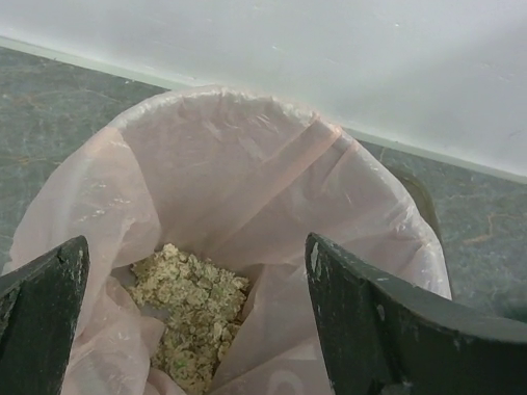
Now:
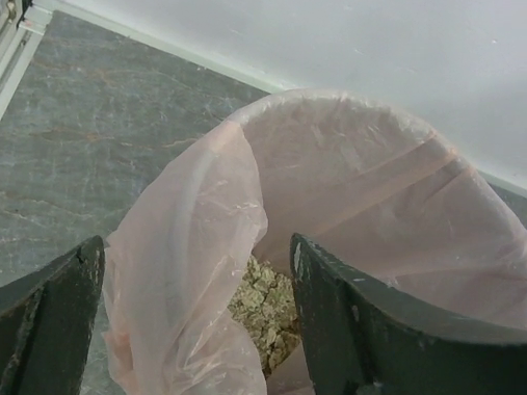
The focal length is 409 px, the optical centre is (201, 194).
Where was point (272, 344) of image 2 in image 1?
[220, 338]
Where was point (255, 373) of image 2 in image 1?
[134, 356]
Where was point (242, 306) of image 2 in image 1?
[188, 305]
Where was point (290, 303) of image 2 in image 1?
[232, 295]
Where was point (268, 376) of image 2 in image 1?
[216, 368]
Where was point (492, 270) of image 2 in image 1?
[385, 235]
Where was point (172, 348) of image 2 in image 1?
hidden
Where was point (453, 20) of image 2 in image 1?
[356, 9]
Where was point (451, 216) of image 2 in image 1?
[347, 190]
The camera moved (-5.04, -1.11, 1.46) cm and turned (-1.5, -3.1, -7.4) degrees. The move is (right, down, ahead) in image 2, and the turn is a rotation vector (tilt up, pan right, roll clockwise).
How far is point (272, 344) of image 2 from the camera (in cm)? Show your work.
In image 1: (220, 338)
Lens distortion: small
With the camera's turn undone = (220, 338) rotated by (1.5, 3.1, 7.4) degrees = (224, 329)
Disparity in x = 224 - 272 = -48 px
Pixels from centre = 224 - 201 = 23 px
Depth = (focal length · move right - pixels from centre · move ahead) / disparity = (409 · (-5.04) - 23 · 1.46) / (-48) = (-2061.36 - 33.58) / (-48) = -2094.94 / (-48) = 43.6 cm
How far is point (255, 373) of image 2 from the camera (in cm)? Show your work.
In image 1: (134, 356)
Lens distortion: small
With the camera's turn undone = (134, 356) rotated by (1.5, 3.1, 7.4) degrees = (138, 334)
Disparity in x = 138 - 255 = -117 px
Pixels from centre = 138 - 201 = -63 px
Depth = (focal length · move right - pixels from centre · move ahead) / disparity = (409 · (-5.04) - (-63) · 1.46) / (-117) = (-2061.36 - (-91.98)) / (-117) = -1969.38 / (-117) = 16.8 cm
